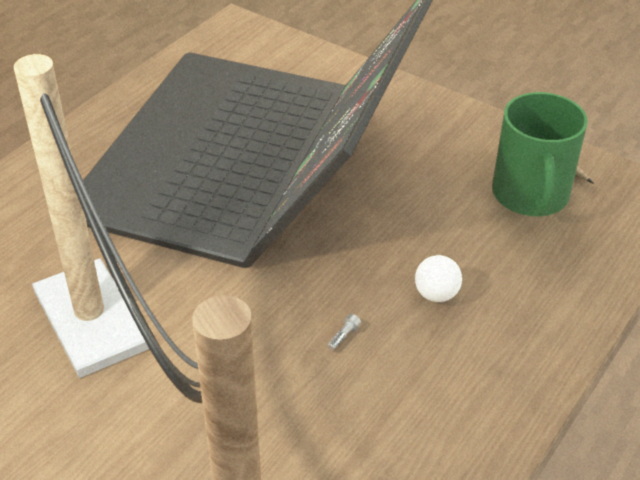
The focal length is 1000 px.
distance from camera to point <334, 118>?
approximately 103.7 centimeters
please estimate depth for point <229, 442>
approximately 56.3 centimeters
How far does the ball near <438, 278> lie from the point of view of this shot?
approximately 90.6 centimeters
